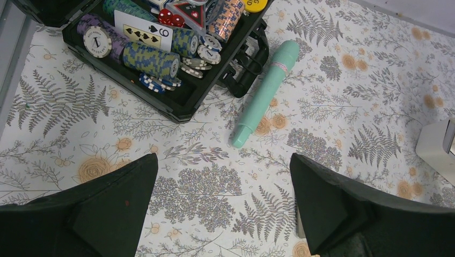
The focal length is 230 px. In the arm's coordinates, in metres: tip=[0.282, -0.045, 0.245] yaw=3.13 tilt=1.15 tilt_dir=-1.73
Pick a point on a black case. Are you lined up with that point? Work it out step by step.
Black case: pixel (177, 104)
Spot straight below the gripper: (181, 178)
Gap right in the picture ≈ -0.017 m
Gap up in the picture ≈ 0.103 m
Picture right, in the arm's axes = (cos(yaw), sin(yaw)) = (cos(3.13), sin(3.13)) = (-1.000, 0.012)
Picture up, in the arm's axes = (-sin(yaw), cos(yaw)) = (-0.012, -1.000)
Move = gap right · picture right + gap up · picture up = -0.017 · (-1.000, 0.012) + 0.103 · (-0.012, -1.000) = (0.016, -0.103) m
New position = tip + move = (0.282, -0.045) + (0.016, -0.103) = (0.298, -0.148) m
Distance to move = √(0.016² + (-0.103)²) = 0.104 m
Lined up (within 0.02 m)? 0.104 ≥ 0.02, so no
